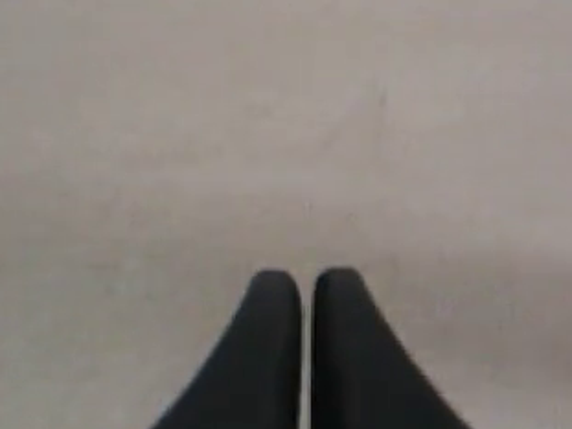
1. Would you say the spot at pixel (x=54, y=80) sits under 250 mm away from the camera? True or false?
False.
2. The spot at pixel (x=276, y=0) nearer to the lens than the spot at pixel (x=125, y=277)? True or false?
False.
3. I want to know how far the spot at pixel (x=436, y=80) is from the camera. I need it in millimeters. Roughly is fine. Use a full sentence.
The spot at pixel (x=436, y=80) lies at roughly 495 mm from the camera.
4. How far back from the lens is the spot at pixel (x=107, y=273)? I need it in millimeters. Roughly is fine. Use a full sentence.
The depth at the spot at pixel (x=107, y=273) is 447 mm.
5. Let me check the distance from the spot at pixel (x=276, y=0) to the spot at pixel (x=455, y=74). I need it in millimeters. Roughly is fine. Use a full sentence.
Taking depth into account, the spot at pixel (x=276, y=0) and the spot at pixel (x=455, y=74) are 157 mm apart.
6. How far back from the lens is the spot at pixel (x=455, y=74)? I need it in millimeters. Roughly is fine. Use a full sentence.
The depth of the spot at pixel (x=455, y=74) is 495 mm.
